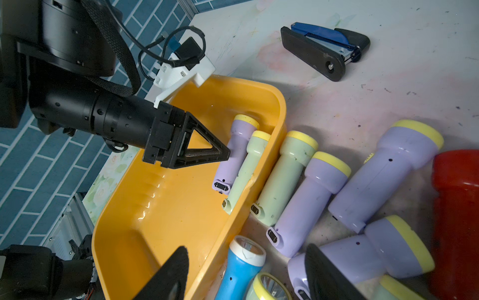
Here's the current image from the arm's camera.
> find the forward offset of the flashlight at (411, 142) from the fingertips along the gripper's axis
About 0.093 metres.
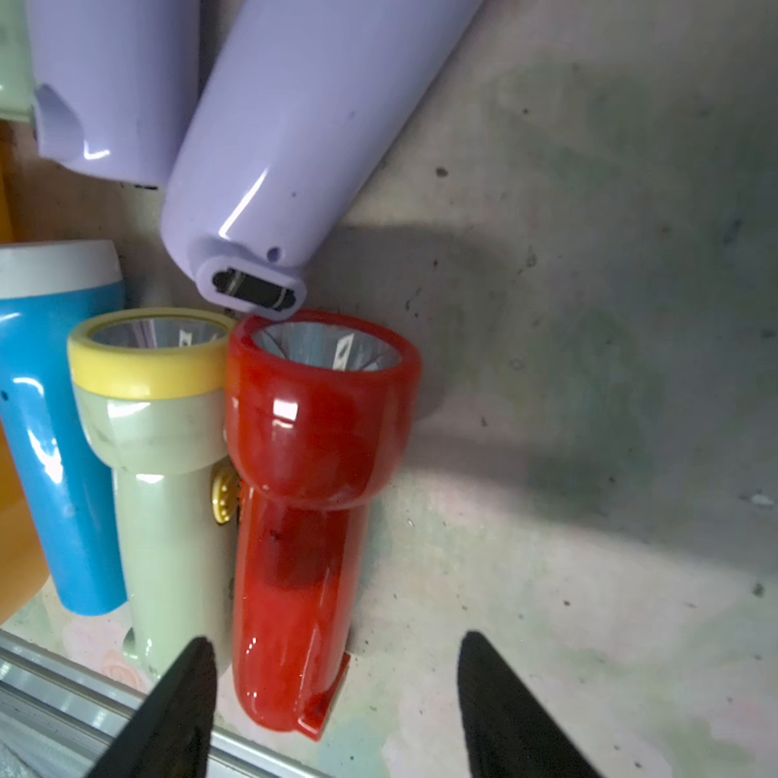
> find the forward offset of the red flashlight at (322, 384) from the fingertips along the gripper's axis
About 0.016 metres.
